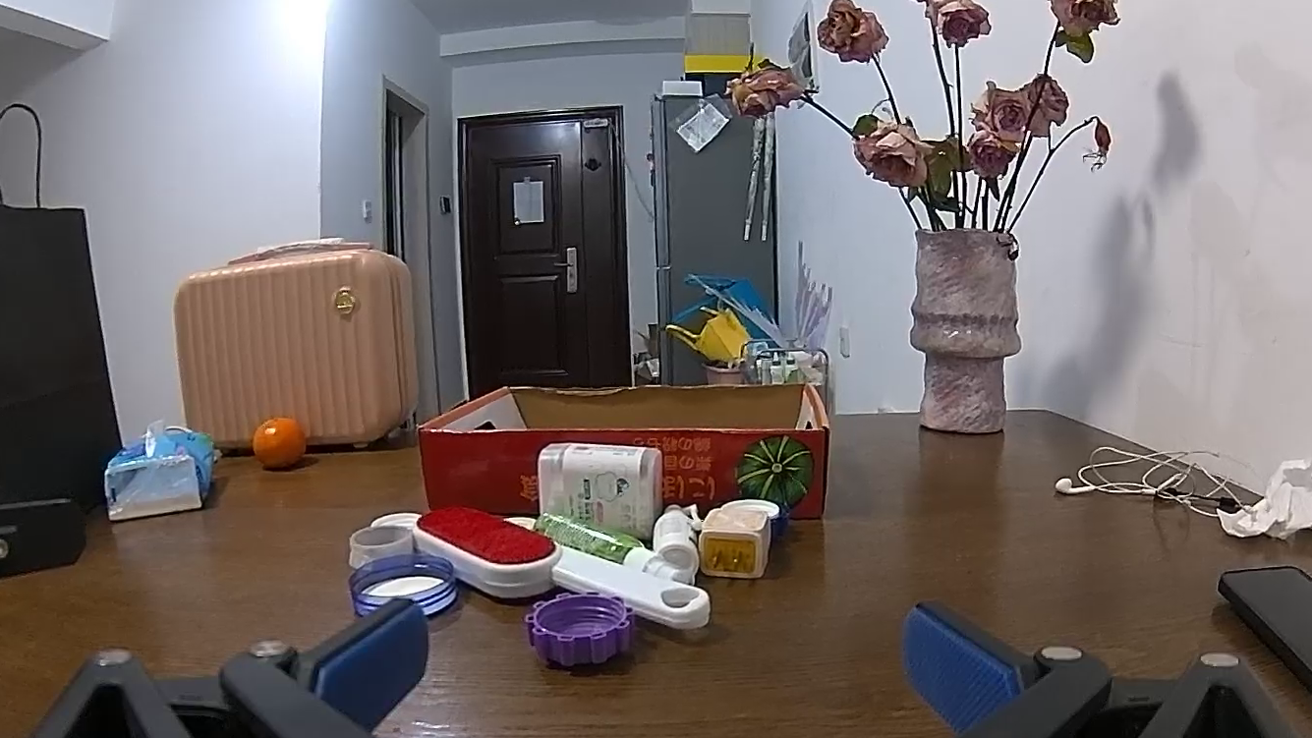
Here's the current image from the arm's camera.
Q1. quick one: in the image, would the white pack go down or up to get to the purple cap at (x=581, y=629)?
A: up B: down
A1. B: down

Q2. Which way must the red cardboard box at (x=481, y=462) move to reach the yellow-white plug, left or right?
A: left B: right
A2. B: right

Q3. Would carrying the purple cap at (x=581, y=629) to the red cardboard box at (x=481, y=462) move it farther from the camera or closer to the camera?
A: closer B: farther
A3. B: farther

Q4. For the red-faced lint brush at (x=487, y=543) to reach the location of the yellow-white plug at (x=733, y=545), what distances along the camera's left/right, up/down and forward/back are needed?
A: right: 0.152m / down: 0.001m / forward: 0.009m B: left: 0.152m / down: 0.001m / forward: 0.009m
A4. A: right: 0.152m / down: 0.001m / forward: 0.009m

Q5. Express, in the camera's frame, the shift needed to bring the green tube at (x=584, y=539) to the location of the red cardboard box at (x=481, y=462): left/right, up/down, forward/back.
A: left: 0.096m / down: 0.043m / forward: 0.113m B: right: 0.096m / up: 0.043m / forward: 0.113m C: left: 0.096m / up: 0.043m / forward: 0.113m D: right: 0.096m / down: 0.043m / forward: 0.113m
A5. C: left: 0.096m / up: 0.043m / forward: 0.113m

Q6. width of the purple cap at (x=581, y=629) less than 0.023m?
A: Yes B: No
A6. B: No

